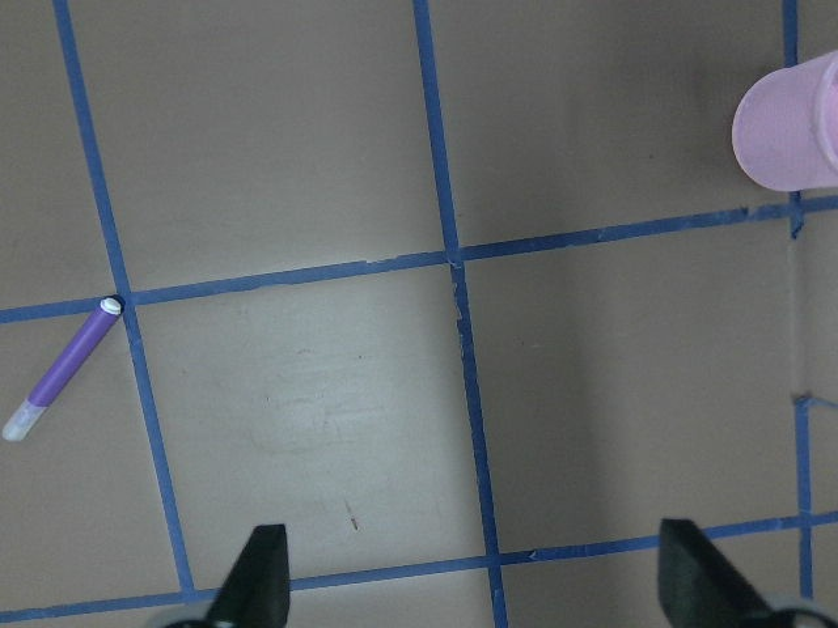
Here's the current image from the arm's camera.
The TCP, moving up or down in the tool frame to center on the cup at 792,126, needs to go 144 mm up.
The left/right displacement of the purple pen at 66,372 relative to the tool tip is 272 mm left.
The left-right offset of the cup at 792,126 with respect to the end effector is 198 mm right.
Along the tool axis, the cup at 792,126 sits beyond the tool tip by 205 mm.
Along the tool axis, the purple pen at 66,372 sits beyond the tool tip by 275 mm.
